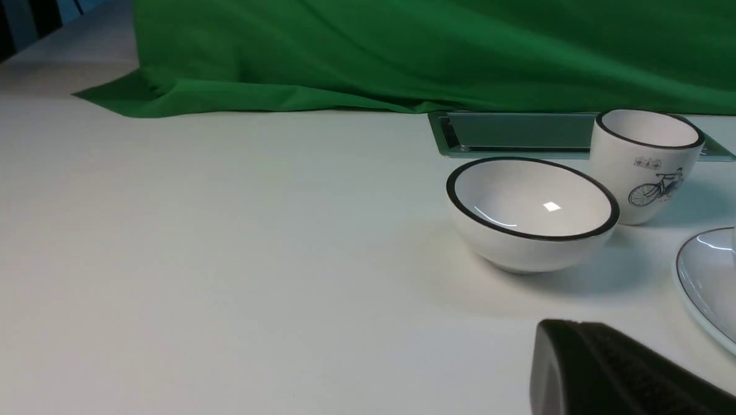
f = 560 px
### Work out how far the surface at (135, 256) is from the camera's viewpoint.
40.1 cm

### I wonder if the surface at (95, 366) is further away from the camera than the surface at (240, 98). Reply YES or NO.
NO

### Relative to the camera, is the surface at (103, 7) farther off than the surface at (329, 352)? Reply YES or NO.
YES

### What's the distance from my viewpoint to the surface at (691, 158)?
40.7 cm

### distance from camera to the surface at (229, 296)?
36.7 cm

